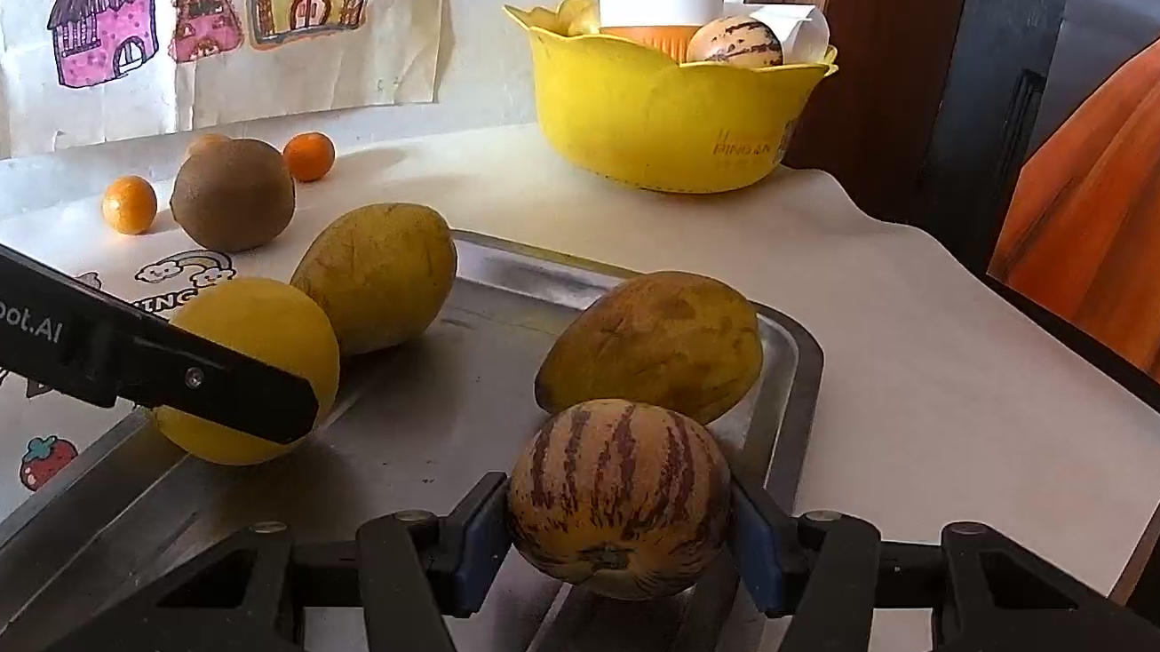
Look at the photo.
If the photo is flipped horizontally, on which side of the yellow lemon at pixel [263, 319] would the striped brown fruit at pixel [618, 495] appear: right or left?
A) left
B) right
Answer: A
From the camera's view, which side of the yellow lemon faces away from the brownish-yellow fruit at pixel [678, 343], right or left, so a sideways reach there won't hit the brownish-yellow fruit at pixel [678, 343]?
A) right
B) left
Answer: B
If y coordinates were measured upward from the bottom edge of the photo, which of the striped brown fruit at pixel [618, 495] or the yellow lemon would have the smaller y?
A) the yellow lemon
B) the striped brown fruit
Answer: B
If the arm drove the camera straight at either of the brownish-yellow fruit at pixel [678, 343] or the striped brown fruit at pixel [618, 495] at the same speed, which would leave less time to stop before impact?
A) the striped brown fruit
B) the brownish-yellow fruit
Answer: A
In a depth image where larger numbers mean farther from the camera, which would have the larger value, the brownish-yellow fruit at pixel [678, 343] or the striped brown fruit at pixel [618, 495]?
A) the brownish-yellow fruit
B) the striped brown fruit
Answer: A
If this photo were flipped upside down, would the striped brown fruit at pixel [618, 495] appear above the yellow lemon?
A) no
B) yes
Answer: B
